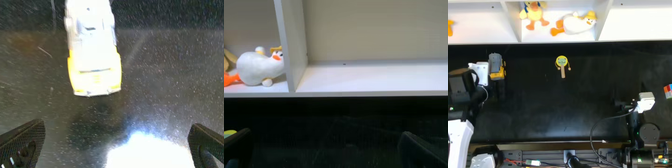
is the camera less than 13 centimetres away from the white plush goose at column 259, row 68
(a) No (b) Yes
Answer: (a)
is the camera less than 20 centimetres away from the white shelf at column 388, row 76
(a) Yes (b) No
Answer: (b)
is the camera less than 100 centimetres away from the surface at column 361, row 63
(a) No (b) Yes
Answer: (b)
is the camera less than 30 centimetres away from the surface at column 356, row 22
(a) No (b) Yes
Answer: (a)
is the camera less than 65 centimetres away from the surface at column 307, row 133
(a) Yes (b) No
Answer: (a)
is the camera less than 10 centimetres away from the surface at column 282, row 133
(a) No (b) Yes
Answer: (a)
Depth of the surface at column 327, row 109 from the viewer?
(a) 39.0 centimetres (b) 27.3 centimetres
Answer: (a)
